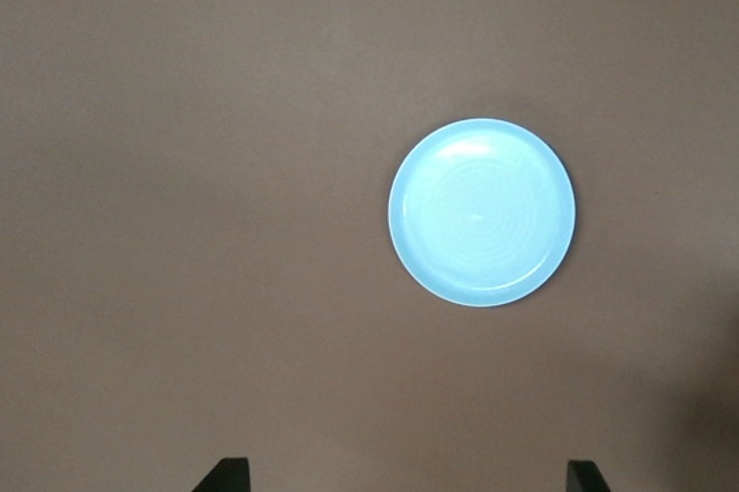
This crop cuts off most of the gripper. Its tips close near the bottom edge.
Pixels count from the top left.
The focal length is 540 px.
* **forward reach from the jaw tips to the light blue plate located at [482, 205] (centimeters):** 38.7
* **lateral gap from the jaws to the light blue plate located at [482, 205] (centimeters; use signs: + is left):** -5.0
